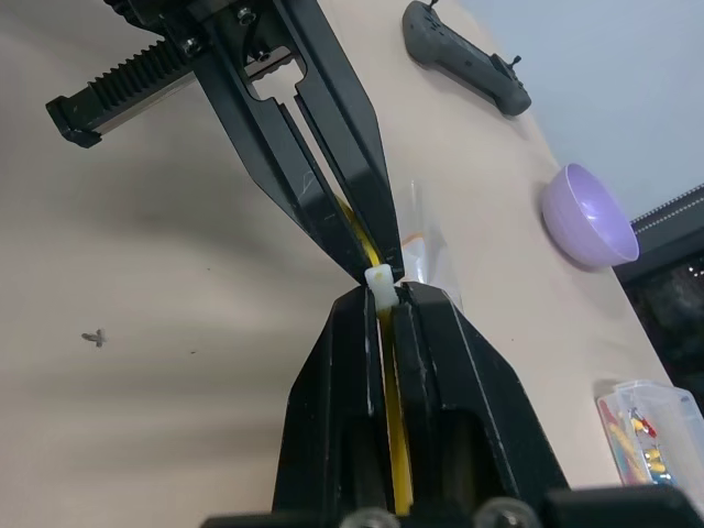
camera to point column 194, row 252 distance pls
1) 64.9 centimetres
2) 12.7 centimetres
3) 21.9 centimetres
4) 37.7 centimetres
3)
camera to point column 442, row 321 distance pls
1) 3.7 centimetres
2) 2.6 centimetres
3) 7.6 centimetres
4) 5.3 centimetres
3)
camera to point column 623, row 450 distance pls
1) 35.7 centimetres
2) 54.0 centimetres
1)
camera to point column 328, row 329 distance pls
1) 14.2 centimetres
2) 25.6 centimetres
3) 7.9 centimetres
3)
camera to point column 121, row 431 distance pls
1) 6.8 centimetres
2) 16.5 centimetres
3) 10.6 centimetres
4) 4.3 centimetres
2)
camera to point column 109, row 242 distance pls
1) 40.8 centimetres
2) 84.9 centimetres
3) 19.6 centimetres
3)
